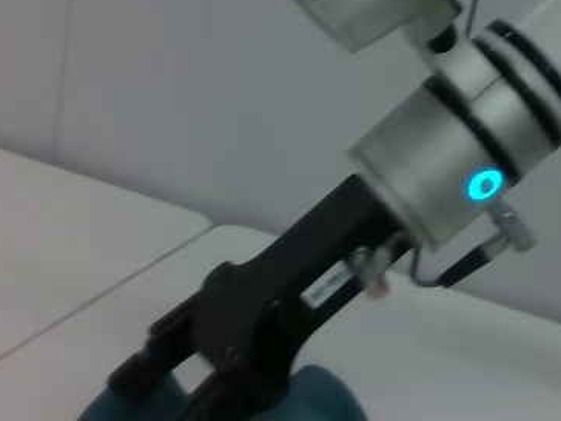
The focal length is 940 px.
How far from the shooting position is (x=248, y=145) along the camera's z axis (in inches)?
35.31

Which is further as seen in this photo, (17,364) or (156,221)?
(156,221)

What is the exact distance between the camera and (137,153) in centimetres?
94.2

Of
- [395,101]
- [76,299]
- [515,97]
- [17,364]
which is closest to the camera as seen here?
[515,97]

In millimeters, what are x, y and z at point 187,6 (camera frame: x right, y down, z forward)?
(-88, -192, 883)

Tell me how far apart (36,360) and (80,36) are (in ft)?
1.369

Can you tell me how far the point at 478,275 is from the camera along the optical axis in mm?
847

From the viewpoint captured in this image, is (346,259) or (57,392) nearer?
(346,259)

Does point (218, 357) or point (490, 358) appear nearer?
point (218, 357)

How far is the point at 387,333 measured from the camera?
2.400 feet

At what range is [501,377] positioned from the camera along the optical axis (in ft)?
2.287

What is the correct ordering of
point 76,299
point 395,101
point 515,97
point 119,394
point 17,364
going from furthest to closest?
point 395,101
point 76,299
point 17,364
point 119,394
point 515,97

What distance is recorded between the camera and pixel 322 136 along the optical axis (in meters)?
0.867

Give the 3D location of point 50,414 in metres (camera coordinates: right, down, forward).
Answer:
(-0.133, 0.117, 0.560)

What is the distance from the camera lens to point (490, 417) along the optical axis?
2.101ft

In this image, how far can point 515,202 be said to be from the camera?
0.819 meters

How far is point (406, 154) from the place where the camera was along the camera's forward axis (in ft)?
1.363

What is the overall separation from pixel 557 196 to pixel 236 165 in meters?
0.301

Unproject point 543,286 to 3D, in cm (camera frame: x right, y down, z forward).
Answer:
(23.3, 6.7, 82.8)

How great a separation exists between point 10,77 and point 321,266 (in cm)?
62.1

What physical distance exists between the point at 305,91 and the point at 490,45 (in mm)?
456

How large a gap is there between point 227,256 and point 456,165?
17.05 inches

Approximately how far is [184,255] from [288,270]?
0.371 meters
